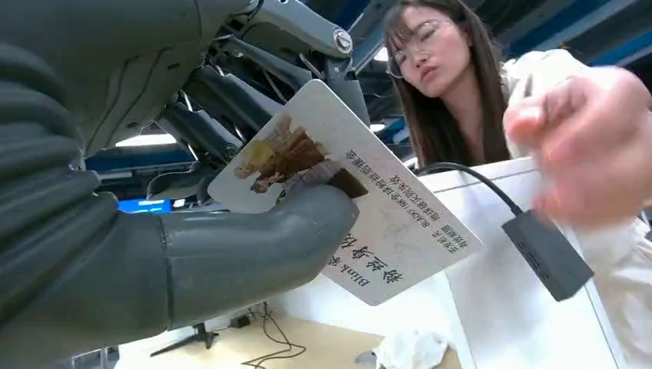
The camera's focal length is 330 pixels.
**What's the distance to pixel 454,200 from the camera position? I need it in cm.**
28.5cm, roughly.

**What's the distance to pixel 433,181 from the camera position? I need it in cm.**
27.8cm, roughly.

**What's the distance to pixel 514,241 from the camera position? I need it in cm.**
25.0cm, roughly.

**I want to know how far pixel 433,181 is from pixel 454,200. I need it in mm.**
Just about 27mm.

